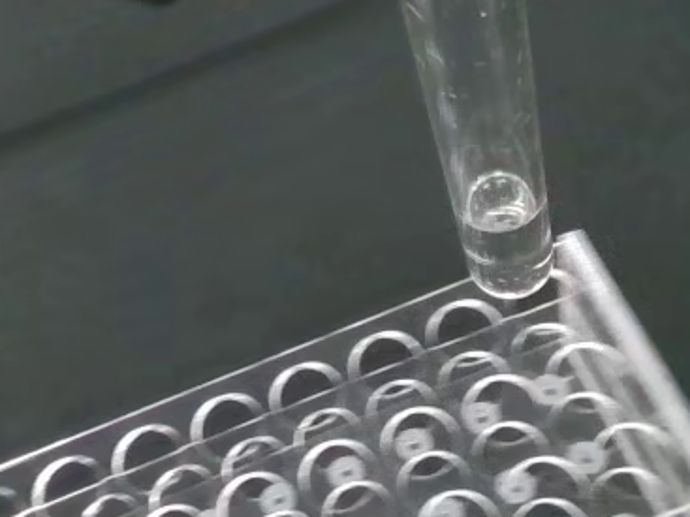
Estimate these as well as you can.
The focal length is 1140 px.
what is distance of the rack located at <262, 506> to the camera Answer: 14.7 inches
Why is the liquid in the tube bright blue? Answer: It isn't blue; it's clear and colorless.
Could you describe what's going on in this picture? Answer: A clear test tube holding a little colorless liquid is positioned over the corner of a transparent rack with rows of round holes. Behind them is a plain dark grey-green surface.
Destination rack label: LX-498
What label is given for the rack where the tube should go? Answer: The destination rack's label is LX-498.
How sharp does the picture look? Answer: Slightly soft and grainy
